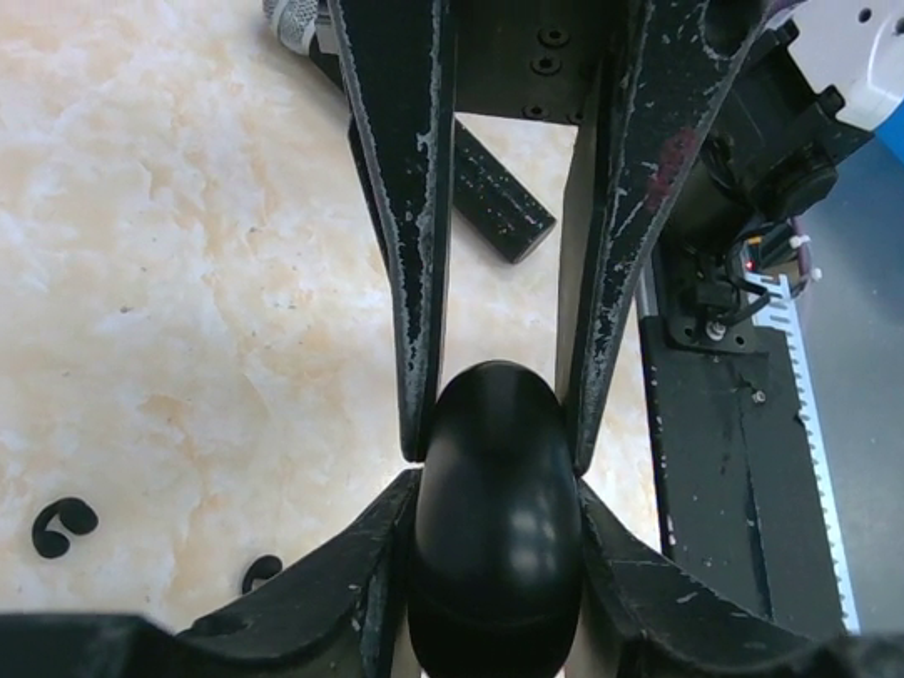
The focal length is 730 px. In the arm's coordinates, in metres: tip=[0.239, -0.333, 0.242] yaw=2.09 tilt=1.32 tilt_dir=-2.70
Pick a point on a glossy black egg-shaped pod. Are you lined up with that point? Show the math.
Glossy black egg-shaped pod: pixel (492, 551)
Going straight down, the gripper lands at: (489, 494)
Error right in the image ~ -0.012 m
Error up in the image ~ -0.022 m
Image right, in the arm's axes = (cos(yaw), sin(yaw)) = (cos(2.09), sin(2.09)) = (-0.496, 0.868)
Image up, in the arm's axes = (-sin(yaw), cos(yaw)) = (-0.868, -0.496)
Move = error right * image right + error up * image up = -0.012 * (-0.496, 0.868) + (-0.022) * (-0.868, -0.496) = (0.025, 0.000) m
Target = tip + move = (0.239, -0.333) + (0.025, 0.000) = (0.264, -0.333) m
Distance to move = sqrt(0.025**2 + 0.000**2) = 0.025 m
Lined up (within 0.02 m)? 0.025 >= 0.02, so no
